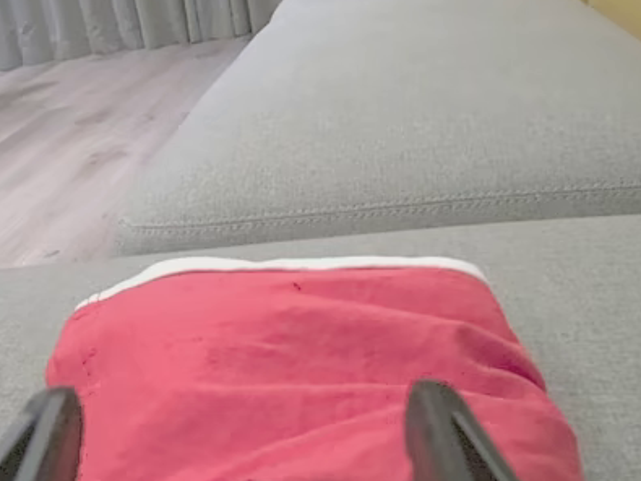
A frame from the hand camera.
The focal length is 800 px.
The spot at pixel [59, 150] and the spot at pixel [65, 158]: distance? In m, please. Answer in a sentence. The direct distance between the spot at pixel [59, 150] and the spot at pixel [65, 158] works out to 0.129 m.
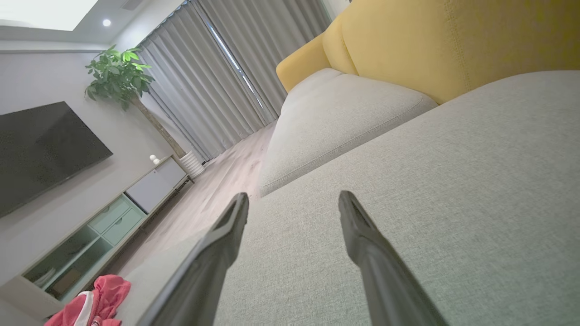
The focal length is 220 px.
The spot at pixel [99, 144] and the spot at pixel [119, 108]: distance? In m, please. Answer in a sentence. The direct distance between the spot at pixel [99, 144] and the spot at pixel [119, 108] works out to 0.823 m.
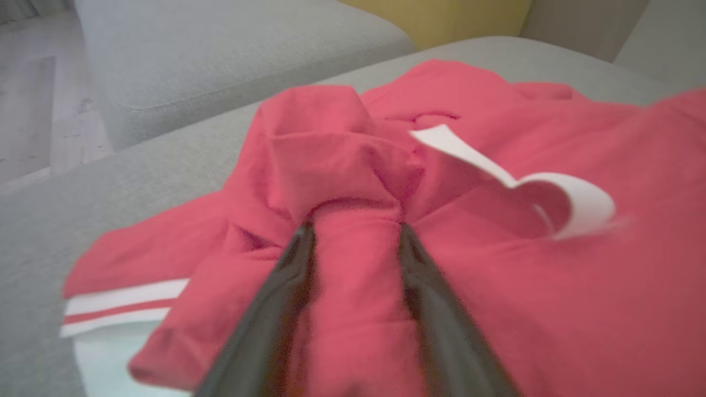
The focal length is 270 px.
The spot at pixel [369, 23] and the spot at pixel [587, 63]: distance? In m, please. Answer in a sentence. The direct distance between the spot at pixel [369, 23] and the spot at pixel [587, 63] works out to 0.374 m.
